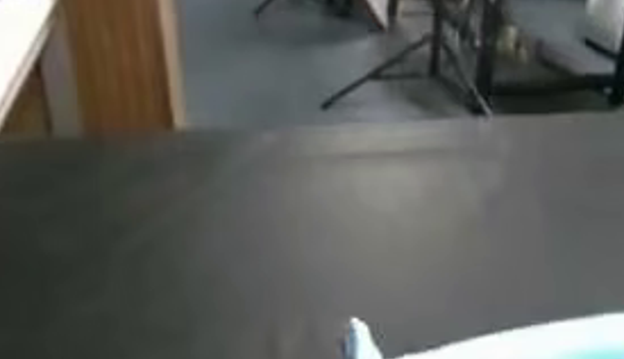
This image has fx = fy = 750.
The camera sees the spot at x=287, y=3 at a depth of 3448 millimetres.
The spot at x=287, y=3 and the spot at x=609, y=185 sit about 3097 millimetres from each other.
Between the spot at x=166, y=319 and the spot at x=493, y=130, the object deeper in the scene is the spot at x=493, y=130.
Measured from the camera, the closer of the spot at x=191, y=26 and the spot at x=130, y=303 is the spot at x=130, y=303.
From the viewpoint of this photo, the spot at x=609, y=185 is 470 millimetres away.
